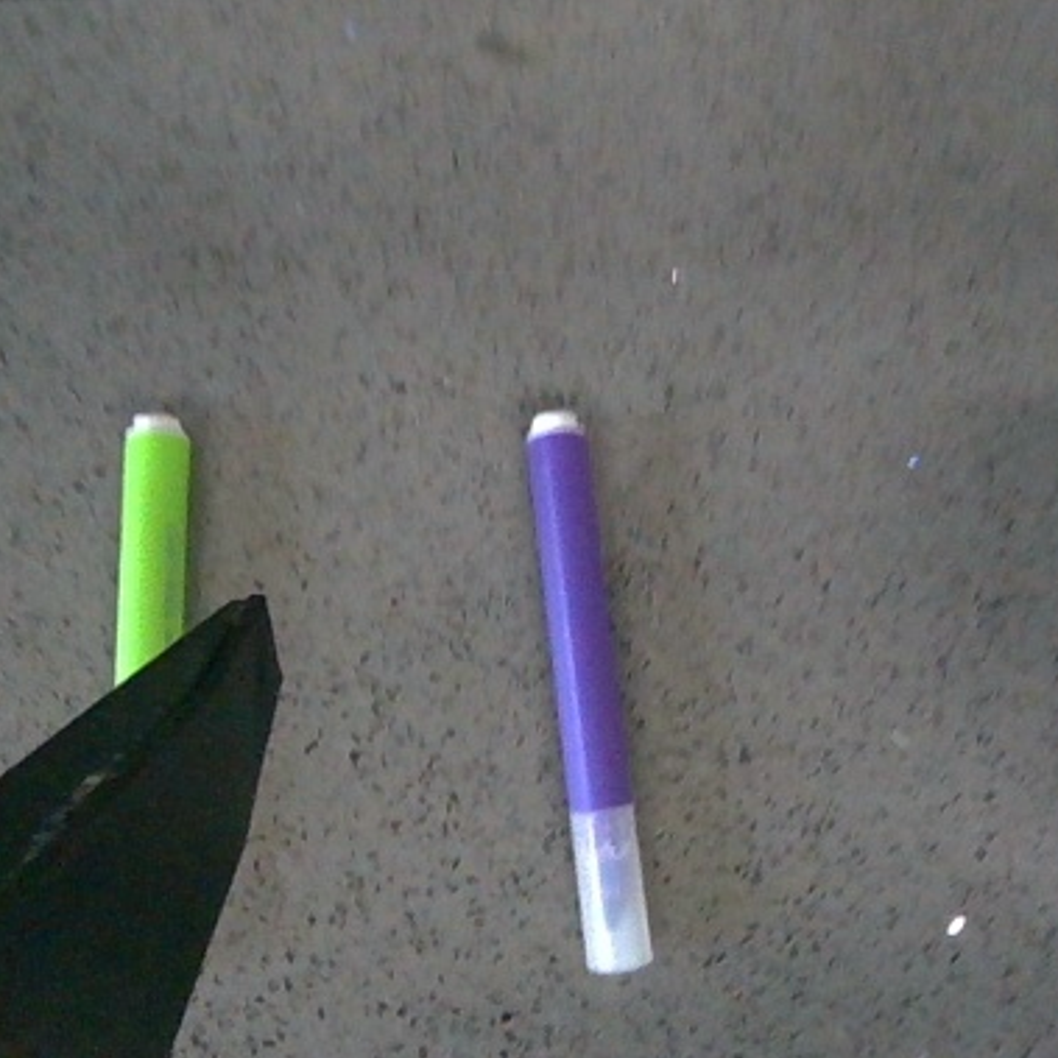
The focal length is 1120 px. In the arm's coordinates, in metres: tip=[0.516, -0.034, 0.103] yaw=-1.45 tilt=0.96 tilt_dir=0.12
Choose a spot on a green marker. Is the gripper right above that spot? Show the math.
Green marker: pixel (157, 450)
Spot straight below the gripper: (623, 816)
Gap right in the image ≈ -0.119 m
Gap up in the image ≈ 0.083 m
Image right, in the arm's axes = (cos(yaw), sin(yaw)) = (cos(-1.45), sin(-1.45)) = (0.121, -0.993)
Image up, in the arm's axes = (-sin(yaw), cos(yaw)) = (0.993, 0.121)
Move = gap right × image right + gap up × image up = -0.119 × (0.121, -0.993) + 0.083 × (0.993, 0.121) = (0.068, 0.128) m
Target = tip + move = (0.516, -0.034) + (0.068, 0.128) = (0.584, 0.094) m
Distance to move = √(0.068² + 0.128²) = 0.145 m
Lined up (within 0.02 m)? 0.145 ≥ 0.02, so no
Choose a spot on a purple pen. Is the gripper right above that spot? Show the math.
Purple pen: pixel (593, 741)
Spot straight below the gripper: (623, 816)
Gap right in the image ≈ -0.008 m
Gap up in the image ≈ 0.016 m
Image right, in the arm's axes = (cos(yaw), sin(yaw)) = (cos(-1.45), sin(-1.45)) = (0.121, -0.993)
Image up, in the arm's axes = (-sin(yaw), cos(yaw)) = (0.993, 0.121)
Move = gap right × image right + gap up × image up = -0.008 × (0.121, -0.993) + 0.016 × (0.993, 0.121) = (0.015, 0.010) m
Target = tip + move = (0.516, -0.034) + (0.015, 0.010) = (0.531, -0.024) m
Distance to move = √(0.015² + 0.010²) = 0.018 m
Lined up (within 0.02 m)? 0.018 < 0.02, so yes
